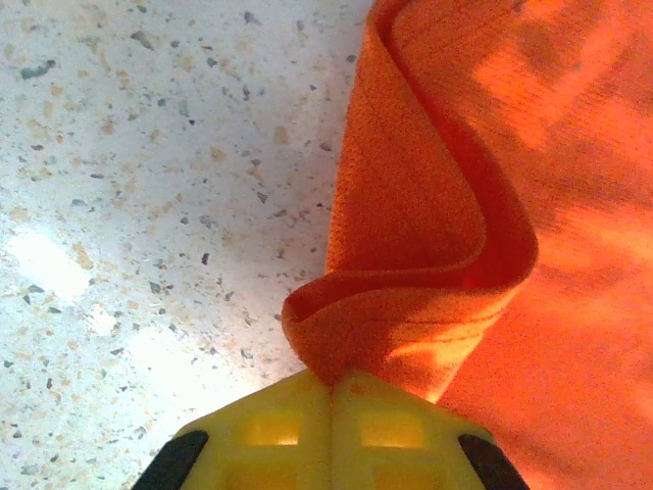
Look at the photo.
Taking depth into account, pixel (592, 61) and the orange t-shirt @ (439, 204) are 2.5 inches apart.
The depth of pixel (131, 19) is 3.6 inches.
Taking depth into account, pixel (9, 245) and pixel (131, 19) are 2.5 inches apart.
Of pixel (468, 425) and pixel (480, 233), the camera is closer to pixel (468, 425).
From the viewpoint of this photo, pixel (592, 61) is 4.6 inches away.
The depth of the orange t-shirt @ (439, 204) is 4.4 inches.
The range from the camera to pixel (9, 245) is 3.9 inches.
As the crow flies, pixel (56, 239) to pixel (480, 233) is 4.5 inches.
